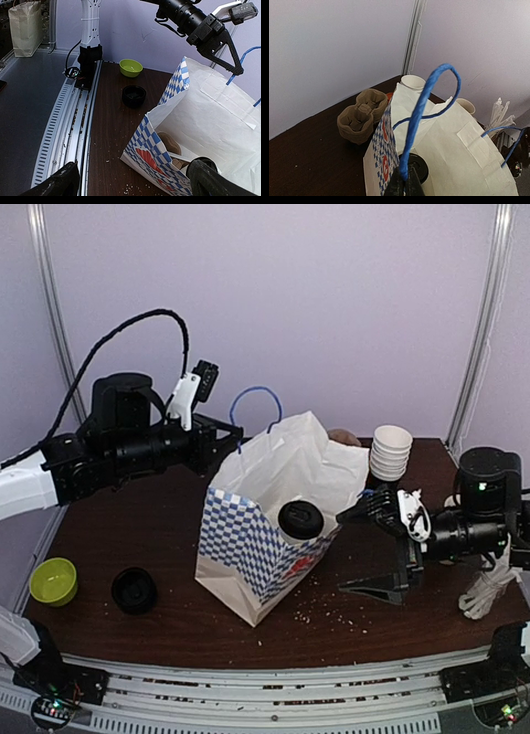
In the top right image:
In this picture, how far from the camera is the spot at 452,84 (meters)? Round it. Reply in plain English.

The z-distance from the camera to the spot at 452,84 is 0.74 m.

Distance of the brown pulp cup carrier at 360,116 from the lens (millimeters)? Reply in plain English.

The camera sees the brown pulp cup carrier at 360,116 at a depth of 445 mm.

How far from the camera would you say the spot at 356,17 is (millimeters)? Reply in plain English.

The camera is separated from the spot at 356,17 by 449 mm.

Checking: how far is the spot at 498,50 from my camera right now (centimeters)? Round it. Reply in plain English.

The spot at 498,50 has a depth from the camera of 50 cm.

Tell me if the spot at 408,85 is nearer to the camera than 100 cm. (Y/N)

Y

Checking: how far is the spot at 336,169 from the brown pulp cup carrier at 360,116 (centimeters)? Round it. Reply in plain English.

The real-world distance between the spot at 336,169 and the brown pulp cup carrier at 360,116 is approximately 20 cm.

